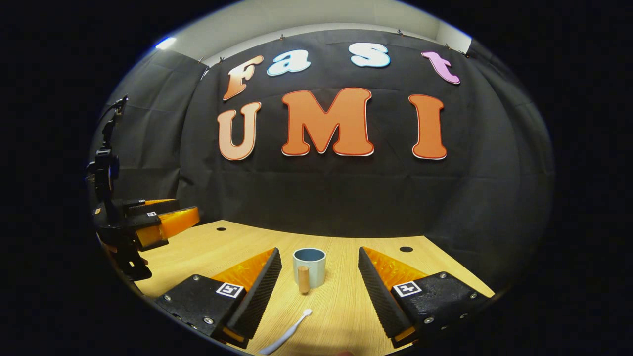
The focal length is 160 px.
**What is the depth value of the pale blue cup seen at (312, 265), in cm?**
29.5 cm

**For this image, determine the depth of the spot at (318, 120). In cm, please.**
61.0 cm

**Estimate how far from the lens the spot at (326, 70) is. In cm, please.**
56.1 cm

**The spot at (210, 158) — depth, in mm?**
820 mm

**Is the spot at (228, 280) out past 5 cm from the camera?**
yes

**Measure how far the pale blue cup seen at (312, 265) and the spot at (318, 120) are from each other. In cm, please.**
58.2 cm

